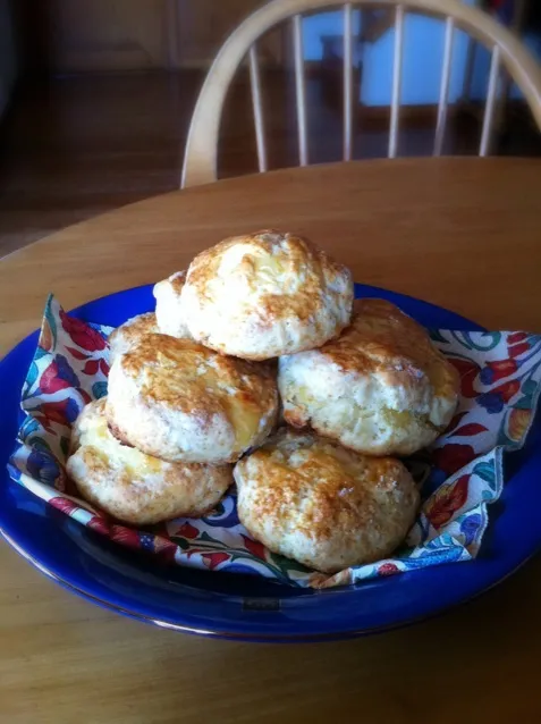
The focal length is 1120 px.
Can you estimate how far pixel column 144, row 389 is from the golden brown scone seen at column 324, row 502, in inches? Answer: Approx. 3.4 in
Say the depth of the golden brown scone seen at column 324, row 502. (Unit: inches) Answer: Approx. 17.6 in
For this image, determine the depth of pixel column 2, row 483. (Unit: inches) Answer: Approx. 17.9 in
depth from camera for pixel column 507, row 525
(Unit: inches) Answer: Approx. 17.5 in
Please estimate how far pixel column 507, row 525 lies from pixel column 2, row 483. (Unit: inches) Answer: Approx. 8.0 in
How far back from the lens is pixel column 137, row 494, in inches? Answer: Approx. 18.0 in
